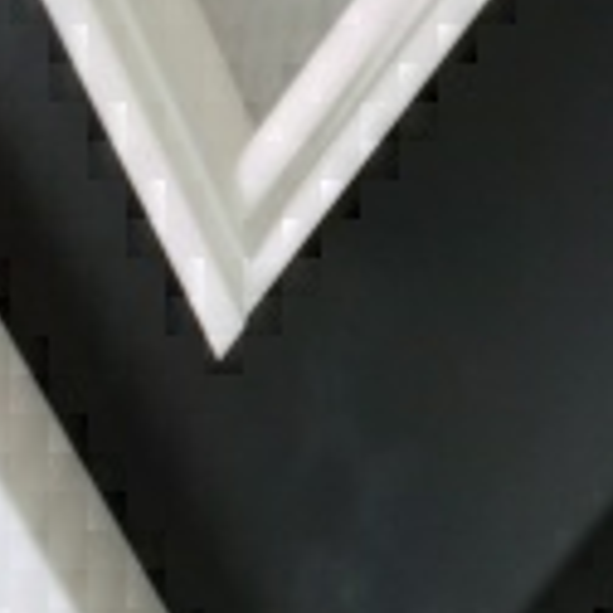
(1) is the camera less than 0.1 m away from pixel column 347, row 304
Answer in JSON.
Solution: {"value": false}
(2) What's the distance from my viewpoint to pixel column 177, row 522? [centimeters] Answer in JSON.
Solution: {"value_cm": 21.4}
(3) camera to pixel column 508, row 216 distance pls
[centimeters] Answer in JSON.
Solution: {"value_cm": 19.6}
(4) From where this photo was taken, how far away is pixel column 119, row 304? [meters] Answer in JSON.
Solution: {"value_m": 0.205}
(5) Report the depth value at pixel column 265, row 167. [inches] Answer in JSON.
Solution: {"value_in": 5.7}
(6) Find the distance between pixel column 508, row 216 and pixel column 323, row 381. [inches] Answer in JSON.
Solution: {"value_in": 2.1}
